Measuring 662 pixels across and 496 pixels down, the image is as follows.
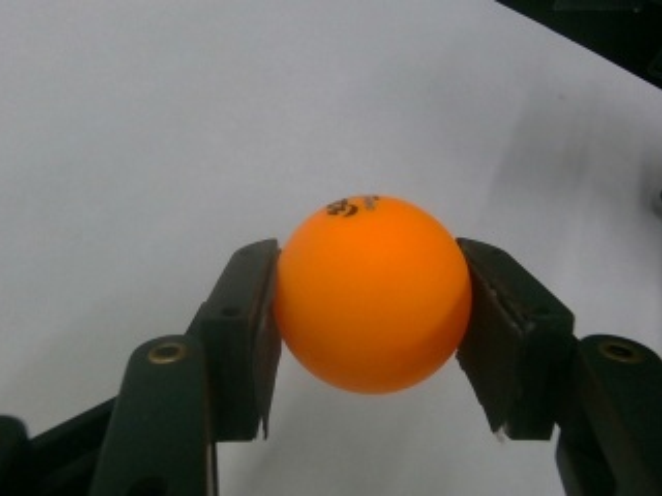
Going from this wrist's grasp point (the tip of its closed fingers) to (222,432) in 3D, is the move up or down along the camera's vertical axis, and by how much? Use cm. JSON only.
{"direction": "down", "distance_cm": 2.4}

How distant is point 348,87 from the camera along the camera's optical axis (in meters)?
0.256

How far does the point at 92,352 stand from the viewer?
14.6 centimetres

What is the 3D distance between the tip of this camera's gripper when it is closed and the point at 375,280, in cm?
4.6

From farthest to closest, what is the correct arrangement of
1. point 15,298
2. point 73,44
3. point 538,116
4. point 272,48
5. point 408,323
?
point 538,116 > point 272,48 > point 73,44 > point 15,298 > point 408,323

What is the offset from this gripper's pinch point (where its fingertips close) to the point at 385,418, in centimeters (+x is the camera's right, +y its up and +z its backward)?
(1.2, -5.3, -4.4)

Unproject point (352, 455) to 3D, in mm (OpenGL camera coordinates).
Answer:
(7, -69, -149)

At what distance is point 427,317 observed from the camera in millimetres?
70

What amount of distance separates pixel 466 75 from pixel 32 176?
0.824 feet

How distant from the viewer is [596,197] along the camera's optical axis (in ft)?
0.837

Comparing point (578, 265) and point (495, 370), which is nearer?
point (495, 370)

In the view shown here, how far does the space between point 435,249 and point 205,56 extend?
0.705 feet

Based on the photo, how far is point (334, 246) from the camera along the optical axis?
0.070 m

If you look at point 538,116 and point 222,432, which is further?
point 538,116

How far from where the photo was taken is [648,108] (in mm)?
322

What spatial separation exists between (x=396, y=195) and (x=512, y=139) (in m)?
0.097

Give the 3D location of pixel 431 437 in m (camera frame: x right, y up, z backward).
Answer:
(0.035, -0.067, -0.158)

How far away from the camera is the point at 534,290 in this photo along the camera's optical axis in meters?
0.075

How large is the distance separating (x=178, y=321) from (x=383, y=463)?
8.6 centimetres

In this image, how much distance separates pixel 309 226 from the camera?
0.077 m

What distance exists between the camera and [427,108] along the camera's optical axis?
262mm

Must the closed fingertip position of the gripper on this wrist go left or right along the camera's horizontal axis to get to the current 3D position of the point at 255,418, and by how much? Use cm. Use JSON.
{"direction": "left", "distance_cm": 2.0}

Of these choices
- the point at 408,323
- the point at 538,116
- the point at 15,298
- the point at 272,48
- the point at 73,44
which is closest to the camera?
the point at 408,323

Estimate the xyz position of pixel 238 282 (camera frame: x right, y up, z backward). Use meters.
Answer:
(-0.017, -0.006, -0.082)

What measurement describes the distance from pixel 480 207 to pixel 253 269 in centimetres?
17.0

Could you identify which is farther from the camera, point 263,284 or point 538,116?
point 538,116
